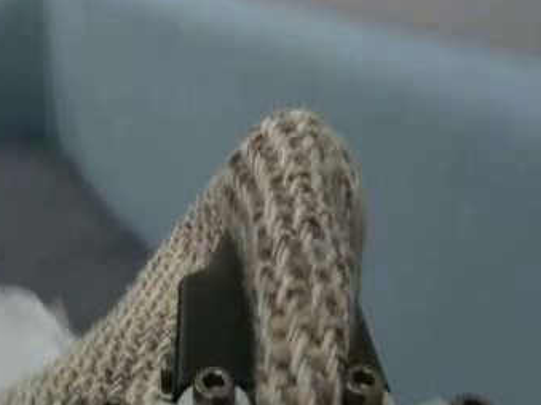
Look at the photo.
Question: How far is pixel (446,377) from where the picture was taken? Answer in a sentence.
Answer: The distance from the camera to pixel (446,377) is 51.1 cm.

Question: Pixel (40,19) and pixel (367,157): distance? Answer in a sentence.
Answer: In the real scene, pixel (40,19) and pixel (367,157) are separated by 102.7 cm, point to point.

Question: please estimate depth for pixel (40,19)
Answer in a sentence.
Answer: In camera coordinates, pixel (40,19) has a depth of 127.7 cm.

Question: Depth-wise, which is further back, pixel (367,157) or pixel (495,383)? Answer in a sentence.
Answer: Between pixel (367,157) and pixel (495,383), the object deeper in the scene is pixel (367,157).

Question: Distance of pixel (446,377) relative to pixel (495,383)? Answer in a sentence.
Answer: The vector from pixel (495,383) to pixel (446,377) has a length of 4.9 cm.

